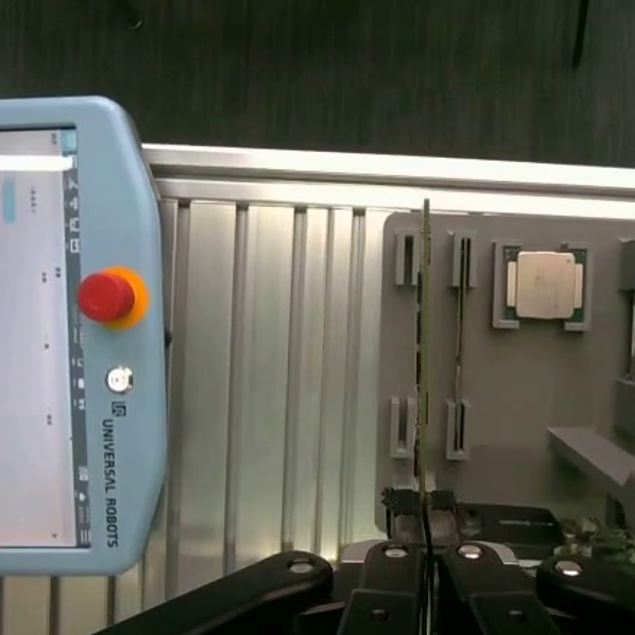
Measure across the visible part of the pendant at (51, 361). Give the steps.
Actual span ≈ 29.3 cm
Edges: (51, 99), (51, 574)
Span in pixels = 574 - 99 = 475 px
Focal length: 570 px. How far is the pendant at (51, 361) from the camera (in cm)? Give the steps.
Depth = focal length * actual span / span in pixels = 570 * 29.3 / 475 = 35.2 cm
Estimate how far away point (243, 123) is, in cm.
121.2
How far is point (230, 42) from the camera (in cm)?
121.3
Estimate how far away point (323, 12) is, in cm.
122.1
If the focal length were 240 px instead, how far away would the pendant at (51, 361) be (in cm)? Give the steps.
Depth = focal length * actual span / span in pixels = 240 * 29.3 / 475 = 14.8 cm
